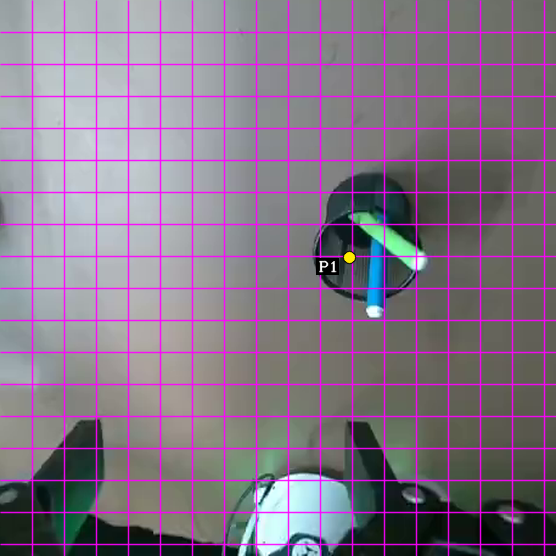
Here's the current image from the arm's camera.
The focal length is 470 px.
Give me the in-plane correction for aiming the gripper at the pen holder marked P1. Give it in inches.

4.2 to the right, 1.0 up

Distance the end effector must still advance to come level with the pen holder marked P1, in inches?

13.0

